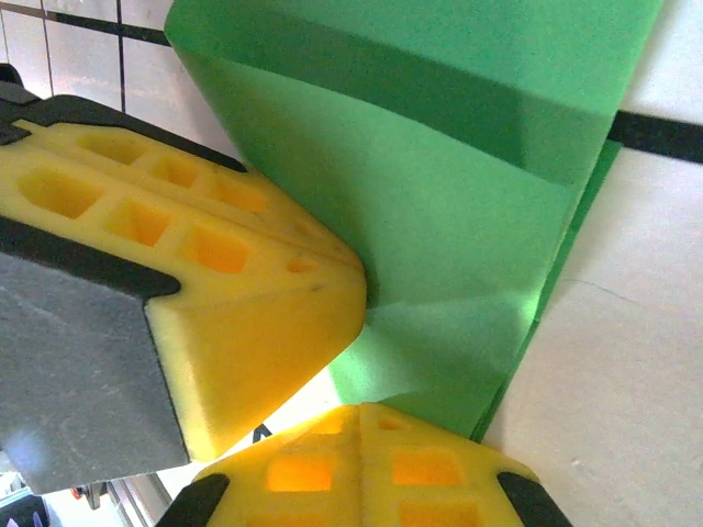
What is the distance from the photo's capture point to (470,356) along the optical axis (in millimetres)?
71

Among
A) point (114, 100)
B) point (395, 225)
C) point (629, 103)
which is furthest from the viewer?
point (114, 100)

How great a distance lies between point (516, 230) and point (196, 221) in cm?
5.0

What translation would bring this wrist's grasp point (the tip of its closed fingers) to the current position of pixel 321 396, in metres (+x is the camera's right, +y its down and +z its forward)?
(-0.009, -0.003, 0.013)

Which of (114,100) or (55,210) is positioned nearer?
(55,210)

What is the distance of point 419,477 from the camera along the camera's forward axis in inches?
2.84

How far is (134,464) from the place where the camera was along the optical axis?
7.2 cm

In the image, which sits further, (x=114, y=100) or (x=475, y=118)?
(x=114, y=100)

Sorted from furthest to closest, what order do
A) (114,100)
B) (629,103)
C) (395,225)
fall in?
(114,100)
(395,225)
(629,103)

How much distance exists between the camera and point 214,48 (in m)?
0.099

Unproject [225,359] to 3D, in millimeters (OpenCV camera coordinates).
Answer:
(-18, 13, 63)

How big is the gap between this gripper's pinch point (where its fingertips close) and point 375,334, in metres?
0.023

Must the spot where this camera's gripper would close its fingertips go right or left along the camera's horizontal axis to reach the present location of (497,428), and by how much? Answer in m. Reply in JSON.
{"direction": "right", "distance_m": 0.023}

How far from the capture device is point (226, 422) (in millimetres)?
69

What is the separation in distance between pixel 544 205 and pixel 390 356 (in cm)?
4.1

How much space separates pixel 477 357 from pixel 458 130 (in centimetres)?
3.6

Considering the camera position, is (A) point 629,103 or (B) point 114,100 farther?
(B) point 114,100

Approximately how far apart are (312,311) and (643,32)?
5.7 centimetres

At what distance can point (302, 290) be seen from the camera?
0.225 ft

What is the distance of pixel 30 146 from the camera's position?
69 mm

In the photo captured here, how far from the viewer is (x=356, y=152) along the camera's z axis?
75 mm

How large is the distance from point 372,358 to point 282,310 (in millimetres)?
28

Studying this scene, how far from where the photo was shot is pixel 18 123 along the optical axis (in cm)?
7.4

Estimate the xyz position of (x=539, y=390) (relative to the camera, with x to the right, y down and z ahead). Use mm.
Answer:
(29, 19, 66)

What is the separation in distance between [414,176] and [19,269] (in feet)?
0.180

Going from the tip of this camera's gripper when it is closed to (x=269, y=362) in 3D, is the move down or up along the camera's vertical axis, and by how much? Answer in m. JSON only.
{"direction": "up", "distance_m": 0.019}

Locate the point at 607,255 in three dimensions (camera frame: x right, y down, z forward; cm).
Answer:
(3.3, -0.2, 5.6)
